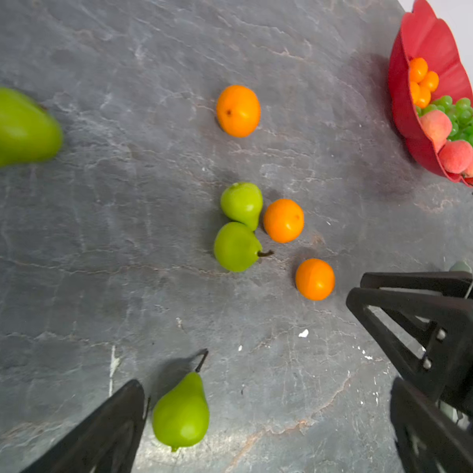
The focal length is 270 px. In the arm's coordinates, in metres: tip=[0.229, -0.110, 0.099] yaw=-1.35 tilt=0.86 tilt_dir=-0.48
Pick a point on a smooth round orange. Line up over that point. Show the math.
Smooth round orange: pixel (237, 107)
Going straight down, the gripper lands at: (176, 345)
Offset right in the image ≈ 0.028 m
Offset up in the image ≈ 0.152 m
Image right, in the arm's axes = (cos(yaw), sin(yaw)) = (cos(-1.35), sin(-1.35)) = (0.219, -0.976)
Image up, in the arm's axes = (-sin(yaw), cos(yaw)) = (0.976, 0.219)
Move = offset right × image right + offset up × image up = 0.028 × (0.219, -0.976) + 0.152 × (0.976, 0.219) = (0.154, 0.006) m
Goal = tip + move = (0.229, -0.110) + (0.154, 0.006) = (0.383, -0.104) m
Distance to move = √(0.154² + 0.006²) = 0.154 m
Lined up before the move (within 0.02 m)? 0.154 ≥ 0.02, so no
